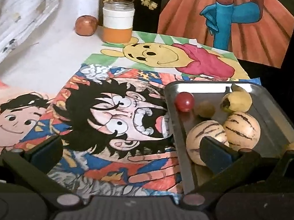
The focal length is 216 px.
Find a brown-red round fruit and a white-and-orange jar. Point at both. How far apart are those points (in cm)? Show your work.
Brown-red round fruit: at (86, 25), depth ~ 57.6 cm
White-and-orange jar: at (118, 21), depth ~ 52.5 cm
Offset in the image plane ~ 9.3 cm
Depth offset = 57.6 - 52.5 = 5.1 cm
Straight-line distance = sqrt(offset in the image plane**2 + depth offset**2) = sqrt(9.3**2 + 5.1**2) = 10.6 cm
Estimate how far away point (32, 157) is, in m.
0.101
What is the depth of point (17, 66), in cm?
39.2
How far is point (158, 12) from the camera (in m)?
0.811
